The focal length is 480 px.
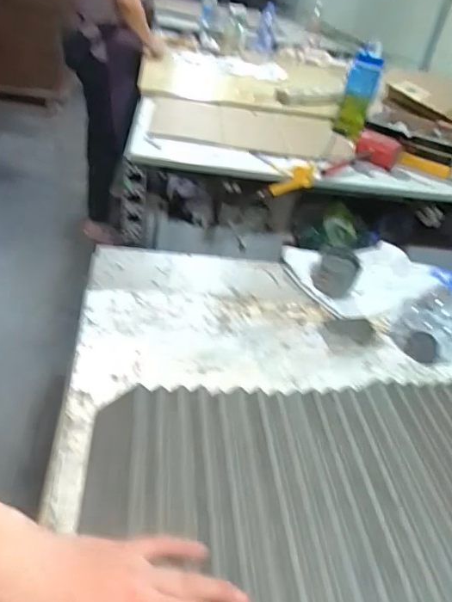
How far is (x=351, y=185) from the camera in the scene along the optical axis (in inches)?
52.68

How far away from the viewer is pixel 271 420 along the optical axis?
0.48 m

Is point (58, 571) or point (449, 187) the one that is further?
point (449, 187)

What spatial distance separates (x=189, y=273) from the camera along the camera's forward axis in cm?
76.2

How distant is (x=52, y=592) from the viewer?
28.6 cm

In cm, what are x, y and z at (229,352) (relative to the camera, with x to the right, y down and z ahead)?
(0.4, 6.6, 63.0)

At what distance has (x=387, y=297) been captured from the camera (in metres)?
0.79

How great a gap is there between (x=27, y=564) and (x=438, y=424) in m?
0.40

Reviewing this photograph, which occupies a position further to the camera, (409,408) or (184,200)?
(184,200)

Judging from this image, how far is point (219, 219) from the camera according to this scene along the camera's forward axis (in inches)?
65.98

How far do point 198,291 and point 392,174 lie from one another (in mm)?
964

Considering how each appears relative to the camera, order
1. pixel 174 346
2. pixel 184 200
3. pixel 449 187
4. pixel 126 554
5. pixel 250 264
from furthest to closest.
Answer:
1. pixel 184 200
2. pixel 449 187
3. pixel 250 264
4. pixel 174 346
5. pixel 126 554

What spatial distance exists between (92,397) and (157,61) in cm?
221.4

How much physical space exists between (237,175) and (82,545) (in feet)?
3.65

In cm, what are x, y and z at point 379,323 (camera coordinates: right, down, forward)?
(23.5, 3.5, 74.5)

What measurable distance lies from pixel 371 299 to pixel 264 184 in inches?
24.97

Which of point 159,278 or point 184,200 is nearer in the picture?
point 159,278

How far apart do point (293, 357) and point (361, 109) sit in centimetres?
149.1

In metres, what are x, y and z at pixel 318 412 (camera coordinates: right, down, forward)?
(0.094, 0.113, 0.495)

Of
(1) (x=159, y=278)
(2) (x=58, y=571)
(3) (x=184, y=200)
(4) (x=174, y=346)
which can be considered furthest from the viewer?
(3) (x=184, y=200)

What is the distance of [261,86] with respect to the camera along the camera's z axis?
6.993ft

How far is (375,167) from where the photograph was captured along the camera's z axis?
4.724 feet

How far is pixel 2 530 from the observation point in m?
0.29
